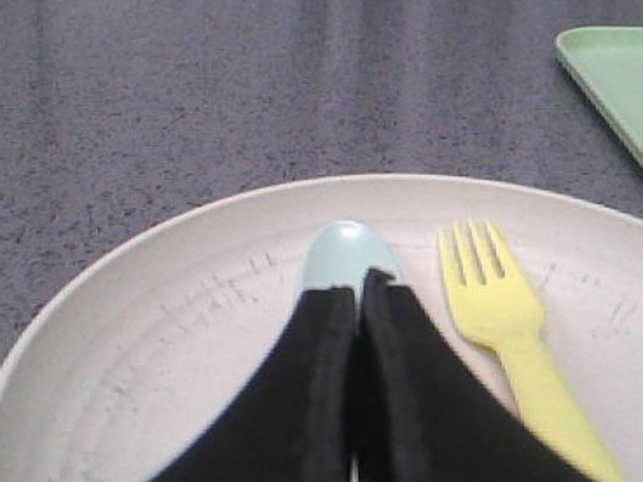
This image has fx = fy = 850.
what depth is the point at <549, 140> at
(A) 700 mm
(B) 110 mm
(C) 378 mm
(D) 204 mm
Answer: (C) 378 mm
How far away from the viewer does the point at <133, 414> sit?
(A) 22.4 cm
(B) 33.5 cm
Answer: (A) 22.4 cm
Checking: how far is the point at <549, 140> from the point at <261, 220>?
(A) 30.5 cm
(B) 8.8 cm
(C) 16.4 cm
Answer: (C) 16.4 cm
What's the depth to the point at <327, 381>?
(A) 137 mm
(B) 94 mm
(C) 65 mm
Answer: (B) 94 mm
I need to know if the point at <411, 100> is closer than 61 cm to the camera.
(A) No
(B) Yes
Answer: (B) Yes
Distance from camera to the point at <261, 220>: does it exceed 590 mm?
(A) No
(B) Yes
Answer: (A) No
